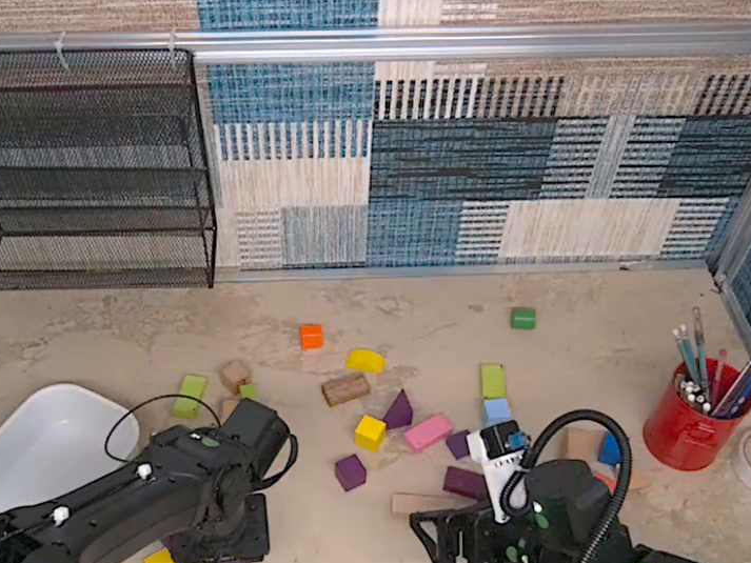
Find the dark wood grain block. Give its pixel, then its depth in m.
(343, 387), 1.086 m
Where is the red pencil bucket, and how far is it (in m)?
(691, 428), 0.942 m
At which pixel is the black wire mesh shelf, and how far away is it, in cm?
(43, 162), 110.8 cm
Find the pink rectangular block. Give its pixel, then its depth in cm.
(430, 431), 103.8 cm
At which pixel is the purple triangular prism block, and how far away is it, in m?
(401, 413), 1.044 m
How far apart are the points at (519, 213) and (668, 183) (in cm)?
21.1
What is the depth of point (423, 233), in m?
1.23
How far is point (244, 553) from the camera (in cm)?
82.2
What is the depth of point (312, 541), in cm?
96.1
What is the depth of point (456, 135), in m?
1.09
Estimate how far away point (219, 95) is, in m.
1.03
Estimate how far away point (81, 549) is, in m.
0.51
